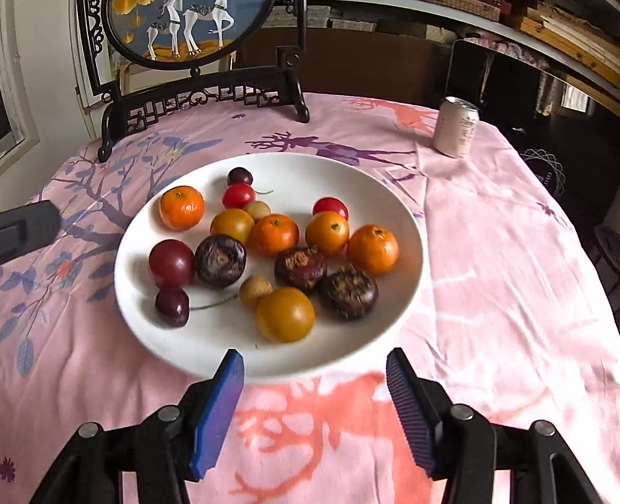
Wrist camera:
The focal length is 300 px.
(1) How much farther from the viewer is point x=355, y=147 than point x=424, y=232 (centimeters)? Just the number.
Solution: 12.6
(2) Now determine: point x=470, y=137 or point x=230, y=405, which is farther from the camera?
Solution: point x=470, y=137
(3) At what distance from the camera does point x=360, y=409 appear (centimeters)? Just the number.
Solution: 16.9
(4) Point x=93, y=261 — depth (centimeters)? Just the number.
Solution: 25.3
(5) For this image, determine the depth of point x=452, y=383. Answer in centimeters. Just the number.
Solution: 17.5
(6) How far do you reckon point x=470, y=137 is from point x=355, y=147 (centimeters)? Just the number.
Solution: 18.5
